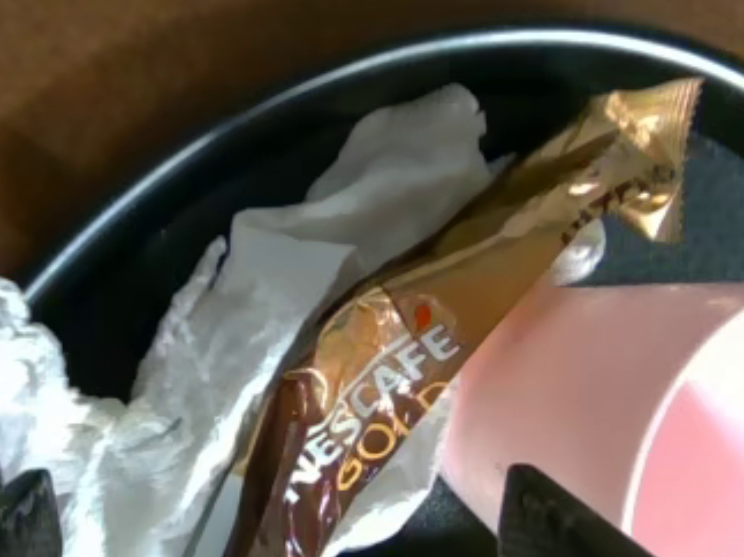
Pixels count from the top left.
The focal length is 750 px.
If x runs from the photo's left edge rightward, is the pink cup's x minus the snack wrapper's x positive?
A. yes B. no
A.
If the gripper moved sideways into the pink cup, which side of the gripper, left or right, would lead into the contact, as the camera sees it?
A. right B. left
A.
